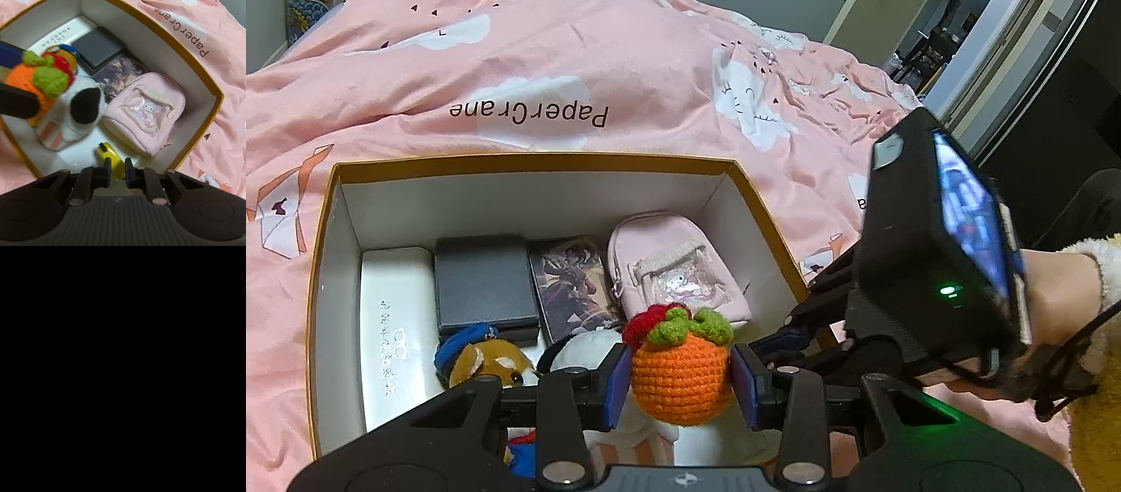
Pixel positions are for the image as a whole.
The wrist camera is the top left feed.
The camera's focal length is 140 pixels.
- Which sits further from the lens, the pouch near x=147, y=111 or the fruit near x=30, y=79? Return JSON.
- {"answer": "pouch"}
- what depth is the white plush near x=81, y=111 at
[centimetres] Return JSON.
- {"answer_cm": 14.4}
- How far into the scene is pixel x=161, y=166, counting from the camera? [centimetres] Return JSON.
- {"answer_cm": 14.7}
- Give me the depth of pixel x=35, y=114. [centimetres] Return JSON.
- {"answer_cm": 7.4}
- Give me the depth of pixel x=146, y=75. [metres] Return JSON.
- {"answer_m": 0.209}
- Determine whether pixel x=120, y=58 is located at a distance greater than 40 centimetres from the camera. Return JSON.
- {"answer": false}
